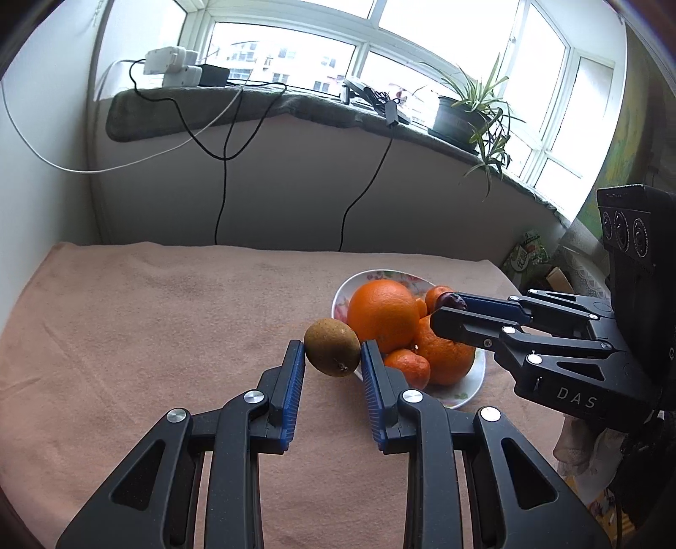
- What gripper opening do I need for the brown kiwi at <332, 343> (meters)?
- 0.029 meters
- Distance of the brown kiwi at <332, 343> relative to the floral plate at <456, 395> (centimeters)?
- 16.5 centimeters
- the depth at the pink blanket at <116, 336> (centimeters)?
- 17.6 centimeters
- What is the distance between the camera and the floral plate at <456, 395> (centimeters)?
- 20.4 centimeters
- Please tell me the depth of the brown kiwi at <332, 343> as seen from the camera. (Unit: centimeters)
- 11.5 centimeters
